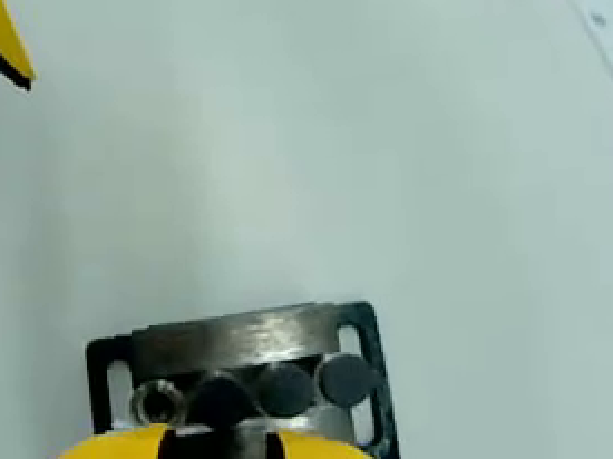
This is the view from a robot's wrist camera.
| the spot at pixel x=121, y=130 ↔ the spot at pixel x=172, y=101 distance (metres) | 0.033 |
| foreground pick, the spot at pixel x=362, y=88 vs the spot at pixel x=128, y=304 | spot at pixel x=128, y=304 |
| viewer distance to the spot at pixel x=121, y=130 (metres) | 0.238 |
| depth to the spot at pixel x=413, y=255 (metres) | 0.245 |
| distance from camera to the spot at pixel x=121, y=252 (metres) | 0.218 |
| est. distance the spot at pixel x=261, y=72 to the spot at pixel x=128, y=304 (metres) | 0.150 |
| the spot at pixel x=362, y=88 ↔ the spot at pixel x=121, y=252 distance (metres) | 0.166 |
